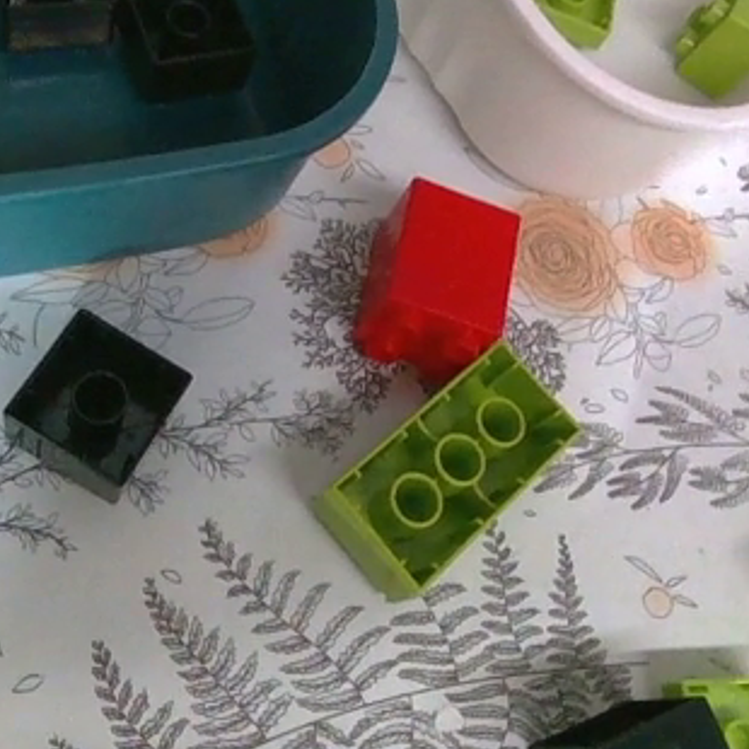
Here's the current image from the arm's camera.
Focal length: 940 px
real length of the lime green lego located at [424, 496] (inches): 2.6
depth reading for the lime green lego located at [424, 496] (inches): 9.0
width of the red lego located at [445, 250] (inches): 1.5
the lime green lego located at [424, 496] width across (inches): 1.2
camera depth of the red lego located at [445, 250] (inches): 9.6
